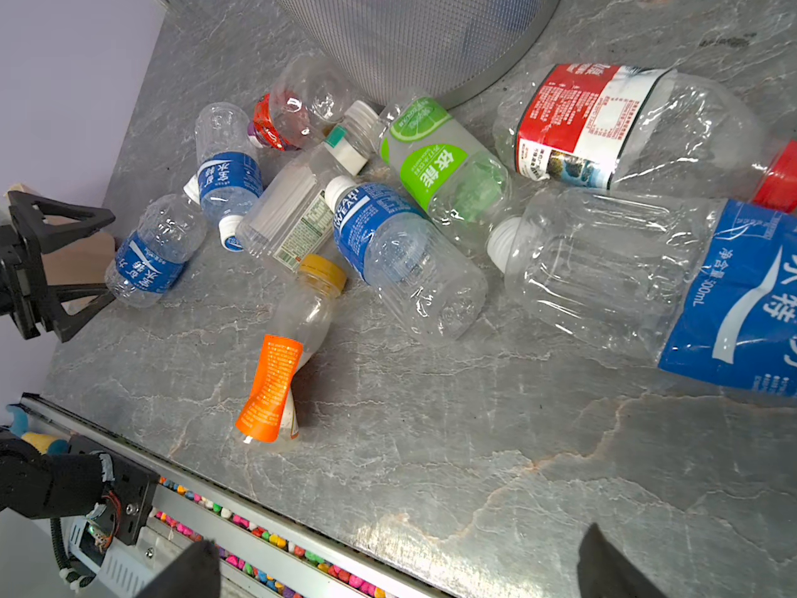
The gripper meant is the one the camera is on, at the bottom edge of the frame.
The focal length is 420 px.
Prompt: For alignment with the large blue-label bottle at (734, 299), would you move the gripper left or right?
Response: right

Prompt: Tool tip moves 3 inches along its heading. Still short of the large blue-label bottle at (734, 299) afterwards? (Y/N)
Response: Y

